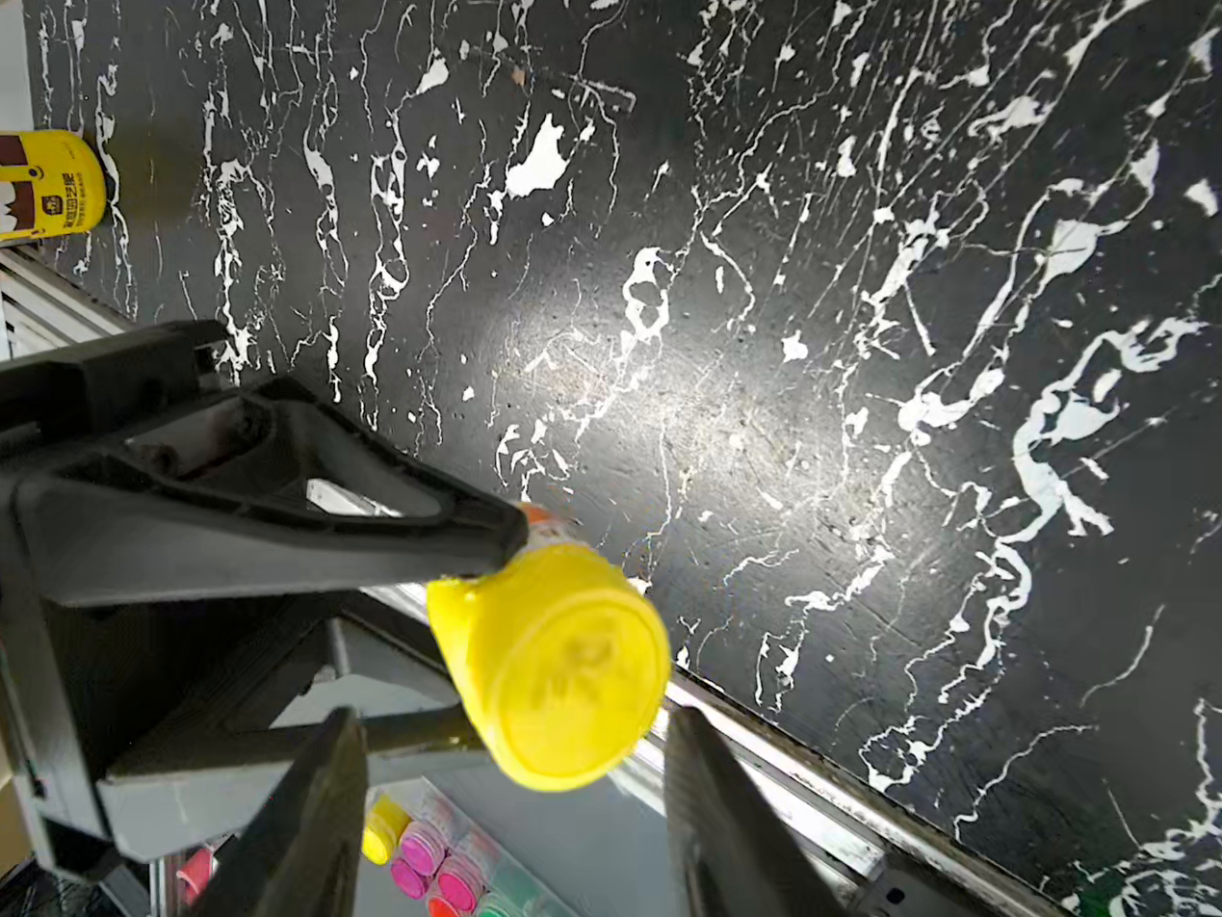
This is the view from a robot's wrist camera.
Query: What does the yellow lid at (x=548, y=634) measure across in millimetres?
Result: About 32 mm
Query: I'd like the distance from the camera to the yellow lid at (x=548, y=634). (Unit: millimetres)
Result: About 96 mm
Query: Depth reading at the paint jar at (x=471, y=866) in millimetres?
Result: About 478 mm
